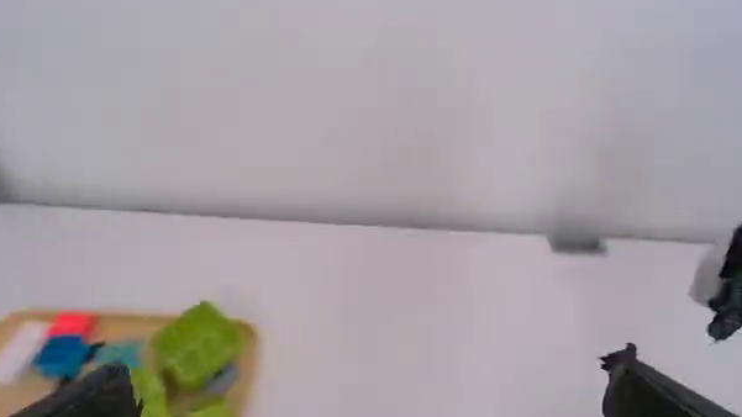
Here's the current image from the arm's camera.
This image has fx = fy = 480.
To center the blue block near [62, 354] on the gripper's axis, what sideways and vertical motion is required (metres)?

left: 0.276 metres, down: 0.232 metres

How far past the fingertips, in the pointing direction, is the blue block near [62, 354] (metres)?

0.258 metres

